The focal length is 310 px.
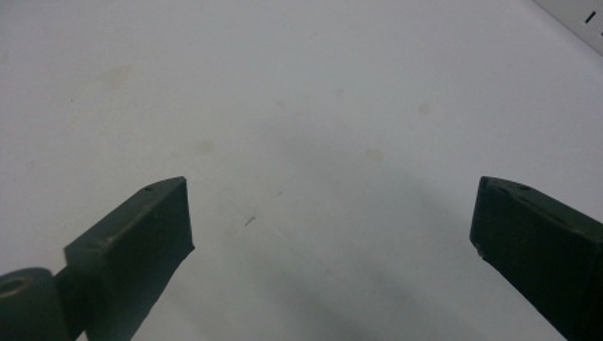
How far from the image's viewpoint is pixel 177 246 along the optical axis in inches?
3.37

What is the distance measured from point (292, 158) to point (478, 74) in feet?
0.41

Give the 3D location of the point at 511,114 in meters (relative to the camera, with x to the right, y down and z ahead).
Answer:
(0.115, -0.030, 0.168)

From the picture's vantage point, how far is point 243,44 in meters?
0.21

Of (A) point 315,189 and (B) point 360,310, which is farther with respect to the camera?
(A) point 315,189

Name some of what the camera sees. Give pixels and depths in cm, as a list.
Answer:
- tabletop (206, 145): 16.7 cm
- power strip (579, 17): 18.9 cm

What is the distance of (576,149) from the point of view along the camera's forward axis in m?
0.15

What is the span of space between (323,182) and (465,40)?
5.48 inches

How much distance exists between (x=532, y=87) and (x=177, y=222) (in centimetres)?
20.1

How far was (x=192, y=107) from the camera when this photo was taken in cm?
18.1

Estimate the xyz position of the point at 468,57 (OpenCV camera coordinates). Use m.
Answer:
(0.104, -0.070, 0.191)

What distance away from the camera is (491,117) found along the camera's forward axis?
168mm

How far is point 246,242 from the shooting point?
139 millimetres

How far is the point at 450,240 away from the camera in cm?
13.6

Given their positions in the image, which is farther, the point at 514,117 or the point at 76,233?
the point at 514,117

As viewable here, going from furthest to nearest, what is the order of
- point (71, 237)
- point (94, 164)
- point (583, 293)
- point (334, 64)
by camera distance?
point (334, 64)
point (94, 164)
point (71, 237)
point (583, 293)

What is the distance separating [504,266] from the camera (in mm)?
83
